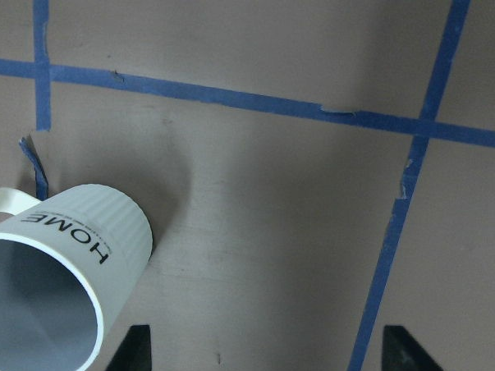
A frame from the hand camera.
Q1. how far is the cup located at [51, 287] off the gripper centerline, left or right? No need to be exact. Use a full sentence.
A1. The off-center distance of the cup located at [51, 287] from the gripper centerline is 14 centimeters to the left.

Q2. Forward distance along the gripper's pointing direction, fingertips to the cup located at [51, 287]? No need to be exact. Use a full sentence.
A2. The forward distance from the fingertips along the tool axis to the cup located at [51, 287] is 9 centimeters.

